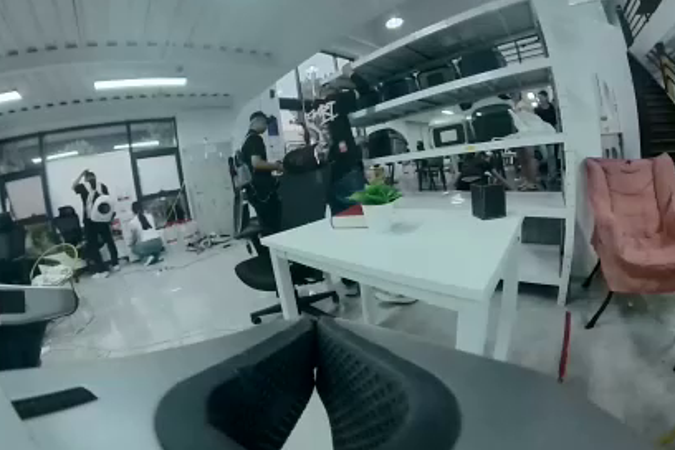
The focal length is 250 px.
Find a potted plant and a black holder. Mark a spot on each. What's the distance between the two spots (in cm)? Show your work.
Potted plant: at (378, 199), depth ≈ 80.7 cm
Black holder: at (487, 196), depth ≈ 73.9 cm
Gap in the image plane ≈ 36.5 cm
Depth gap = 80.7 - 73.9 = 6.8 cm
Straight-line distance = √(gap in the image plane² + depth gap²) = √(36.5² + 6.8²) = 37.1 cm
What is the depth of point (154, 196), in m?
4.58
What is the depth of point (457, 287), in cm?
42.1
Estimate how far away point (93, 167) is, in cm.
388.3
